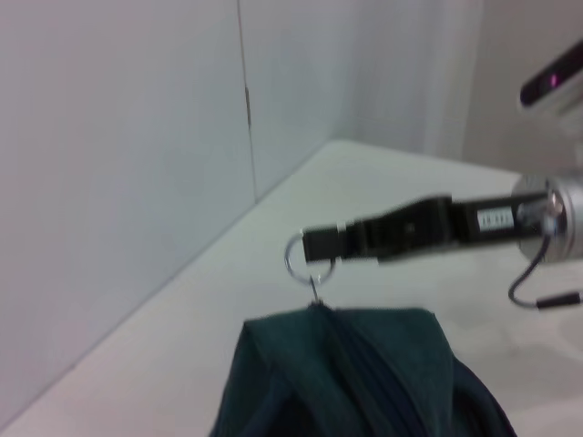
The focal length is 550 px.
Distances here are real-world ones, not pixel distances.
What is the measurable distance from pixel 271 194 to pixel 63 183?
1.062 ft

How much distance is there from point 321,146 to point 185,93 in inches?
12.87

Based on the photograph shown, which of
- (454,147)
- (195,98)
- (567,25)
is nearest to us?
(195,98)

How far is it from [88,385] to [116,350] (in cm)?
4.0

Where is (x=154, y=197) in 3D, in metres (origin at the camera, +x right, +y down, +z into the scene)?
(-0.122, -0.022, 0.516)

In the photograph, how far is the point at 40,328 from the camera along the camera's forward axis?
441 millimetres

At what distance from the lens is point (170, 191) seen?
53.4 cm

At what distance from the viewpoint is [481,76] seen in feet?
4.78

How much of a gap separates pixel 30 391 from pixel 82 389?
0.04m

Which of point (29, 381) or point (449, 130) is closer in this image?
point (29, 381)

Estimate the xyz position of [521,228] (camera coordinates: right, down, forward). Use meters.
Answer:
(0.155, 0.005, 0.369)

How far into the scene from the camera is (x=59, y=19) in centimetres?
37.8

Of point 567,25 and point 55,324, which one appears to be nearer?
point 55,324

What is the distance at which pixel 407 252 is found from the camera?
38.5 cm

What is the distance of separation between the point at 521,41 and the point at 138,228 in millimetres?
1208

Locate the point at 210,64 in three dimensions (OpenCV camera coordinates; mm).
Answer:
(-72, -150, 532)

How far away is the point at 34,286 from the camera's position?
424mm

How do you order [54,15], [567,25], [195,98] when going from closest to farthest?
[54,15] → [195,98] → [567,25]

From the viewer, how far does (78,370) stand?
0.48m

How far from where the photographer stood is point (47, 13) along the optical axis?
1.211ft

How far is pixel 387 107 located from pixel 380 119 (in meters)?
0.03

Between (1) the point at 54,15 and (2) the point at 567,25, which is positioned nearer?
(1) the point at 54,15

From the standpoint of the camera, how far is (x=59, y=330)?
18.09 inches
